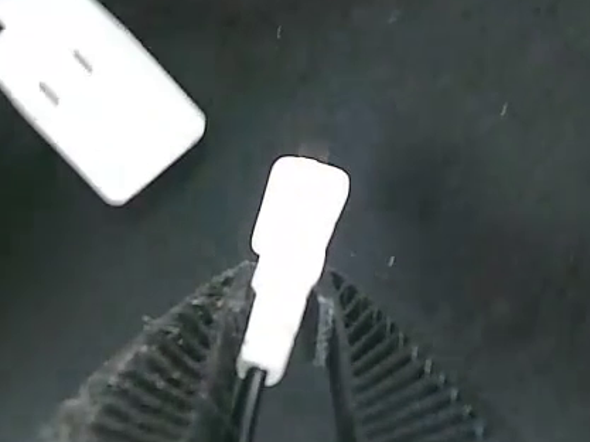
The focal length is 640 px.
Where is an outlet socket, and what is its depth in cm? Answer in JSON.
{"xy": [95, 109], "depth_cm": 15.5}
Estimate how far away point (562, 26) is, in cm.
17.0
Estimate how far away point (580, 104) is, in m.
0.176
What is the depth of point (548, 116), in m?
0.177
